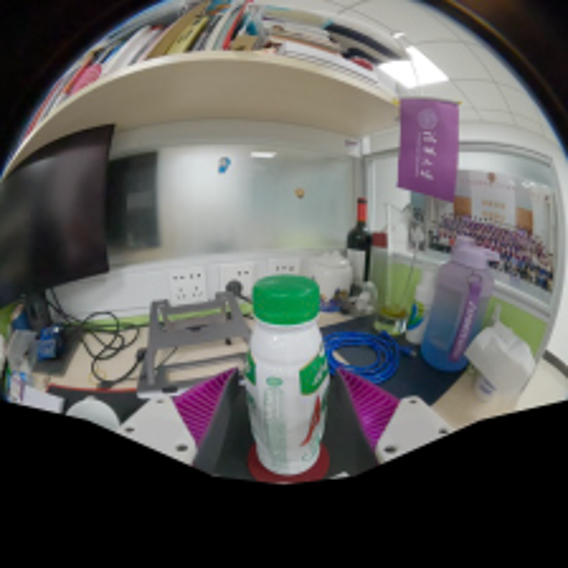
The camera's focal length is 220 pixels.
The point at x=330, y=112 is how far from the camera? 36.6 cm.
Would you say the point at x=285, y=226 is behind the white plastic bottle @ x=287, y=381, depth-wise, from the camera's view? Yes.
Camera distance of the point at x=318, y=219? 57.6 cm.
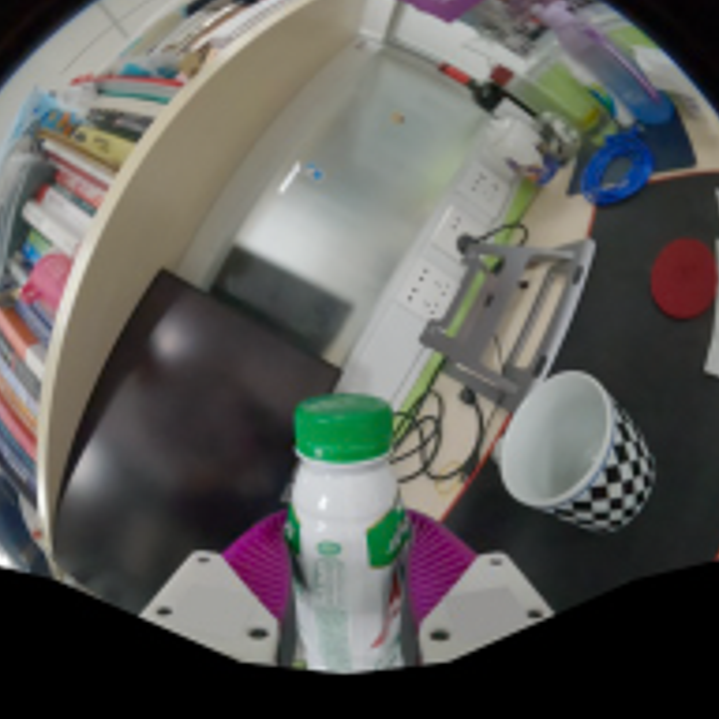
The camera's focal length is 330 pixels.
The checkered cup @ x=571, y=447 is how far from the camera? 17.7 cm.
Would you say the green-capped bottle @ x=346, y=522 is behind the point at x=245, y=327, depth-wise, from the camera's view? No.
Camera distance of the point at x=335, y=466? 10.0 cm.
